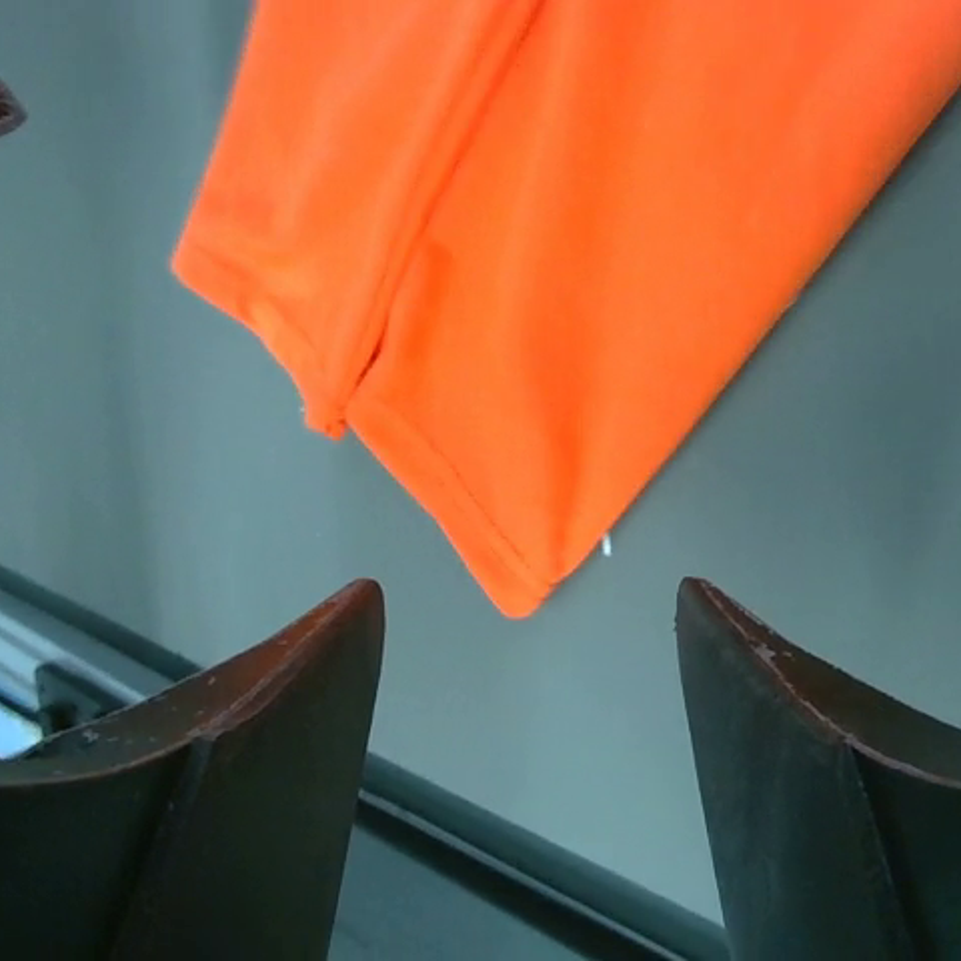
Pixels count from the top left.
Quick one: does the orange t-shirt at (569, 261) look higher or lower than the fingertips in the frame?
higher

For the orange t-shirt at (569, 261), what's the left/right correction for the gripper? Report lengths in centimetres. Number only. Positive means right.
1.0

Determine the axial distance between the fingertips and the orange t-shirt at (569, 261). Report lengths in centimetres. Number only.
10.8

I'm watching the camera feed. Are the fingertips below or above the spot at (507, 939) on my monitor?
above

